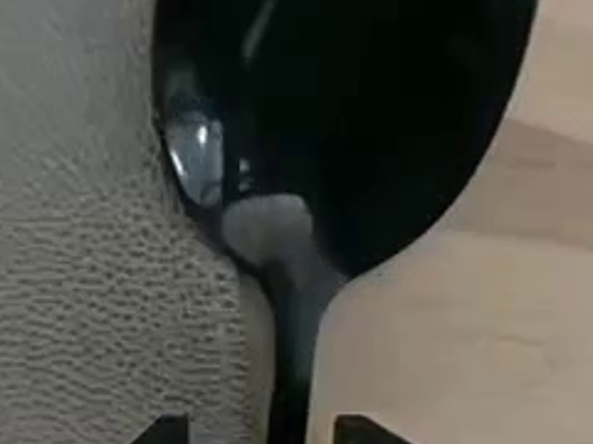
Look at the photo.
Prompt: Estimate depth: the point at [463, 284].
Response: The depth of the point at [463, 284] is 0.12 m.

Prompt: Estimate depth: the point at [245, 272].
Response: The depth of the point at [245, 272] is 0.11 m.

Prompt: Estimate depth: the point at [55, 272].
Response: The depth of the point at [55, 272] is 0.11 m.

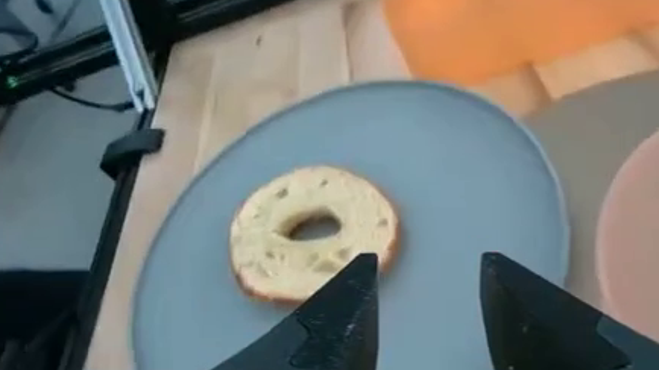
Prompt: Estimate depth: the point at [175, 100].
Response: The depth of the point at [175, 100] is 0.49 m.

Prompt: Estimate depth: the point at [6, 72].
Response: The depth of the point at [6, 72] is 0.62 m.

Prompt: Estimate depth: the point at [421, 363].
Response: The depth of the point at [421, 363] is 0.23 m.

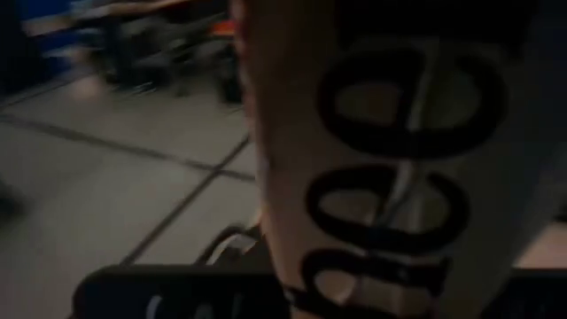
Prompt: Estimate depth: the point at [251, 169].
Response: The depth of the point at [251, 169] is 2.24 m.

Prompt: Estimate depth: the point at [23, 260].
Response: The depth of the point at [23, 260] is 1.69 m.

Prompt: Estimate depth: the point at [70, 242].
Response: The depth of the point at [70, 242] is 1.78 m.

